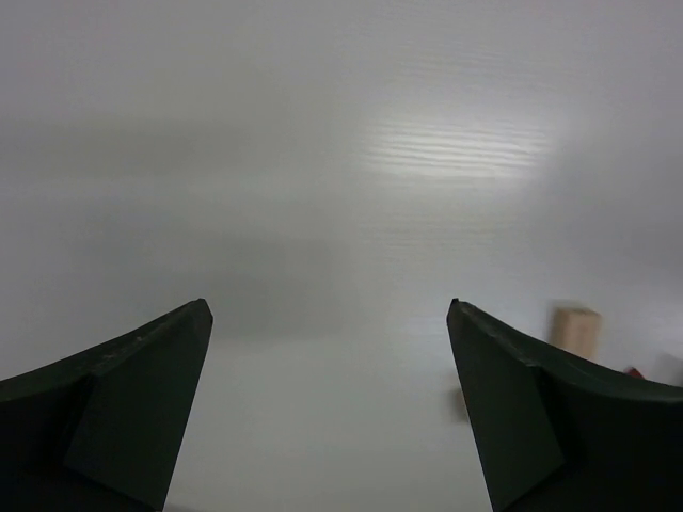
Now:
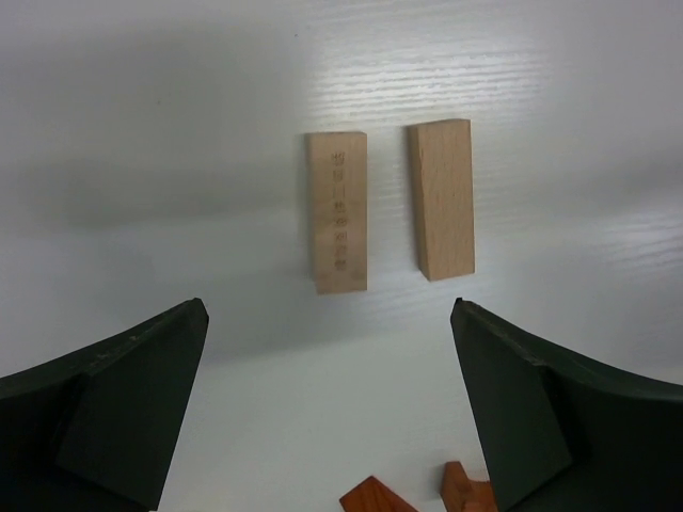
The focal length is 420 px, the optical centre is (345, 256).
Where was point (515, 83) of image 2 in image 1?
out of view
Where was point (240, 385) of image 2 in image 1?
[583, 259]
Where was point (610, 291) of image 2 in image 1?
out of view
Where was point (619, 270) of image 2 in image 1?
out of view
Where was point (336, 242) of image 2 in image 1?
out of view
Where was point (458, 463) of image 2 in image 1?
out of view
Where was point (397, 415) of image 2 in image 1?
out of view
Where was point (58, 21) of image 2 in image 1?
out of view
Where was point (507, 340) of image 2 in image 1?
on the gripper
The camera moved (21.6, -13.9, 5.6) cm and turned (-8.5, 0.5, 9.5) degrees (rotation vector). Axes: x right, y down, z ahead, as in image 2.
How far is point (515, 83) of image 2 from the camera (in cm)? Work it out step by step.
Match in image 1: out of view, so can't triangulate
Estimated depth ≈ 19.2 cm
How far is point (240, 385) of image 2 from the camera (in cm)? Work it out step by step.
Match in image 1: (583, 259)
Lens distortion: small
Without the rotation = (583, 259) rotated by (8.5, -0.5, -9.5) degrees = (574, 157)
Disparity in x = 574 − 240 = 334 px
Pixels from centre = 574 − 345 = 229 px
Depth = (focal length × move right − pixels from centre × move ahead) ÷ disparity = (420 × 21.6 − 229 × 5.6) ÷ 334 = (9072 − 1282.4) ÷ 334 = 7789.6 ÷ 334 = 23.3 cm
